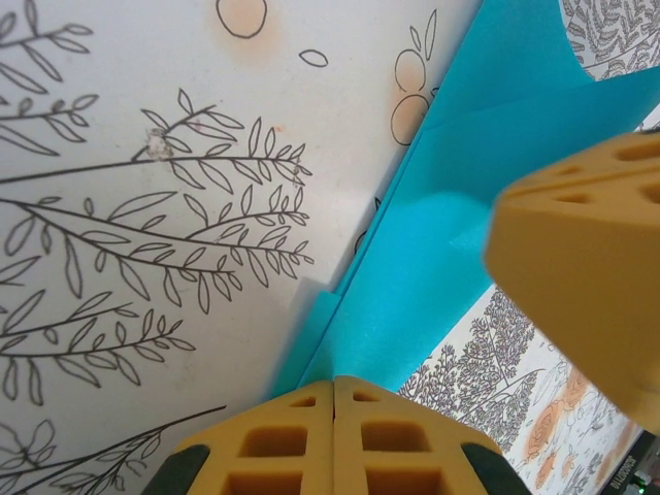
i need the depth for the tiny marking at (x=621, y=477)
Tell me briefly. The camera is separated from the tiny marking at (x=621, y=477) by 34.7 centimetres.
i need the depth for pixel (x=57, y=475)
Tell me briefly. The camera is separated from pixel (x=57, y=475) by 6.2 centimetres.
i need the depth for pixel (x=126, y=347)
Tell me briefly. The camera is separated from pixel (x=126, y=347) by 6.4 centimetres.
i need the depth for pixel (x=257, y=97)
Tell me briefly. The camera is separated from pixel (x=257, y=97) by 6.7 centimetres.
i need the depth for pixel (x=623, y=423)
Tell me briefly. The camera is separated from pixel (x=623, y=423) by 31.9 centimetres.
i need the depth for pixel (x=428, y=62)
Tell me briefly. The camera is separated from pixel (x=428, y=62) by 8.9 centimetres.
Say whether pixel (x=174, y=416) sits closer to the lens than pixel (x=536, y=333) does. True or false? True
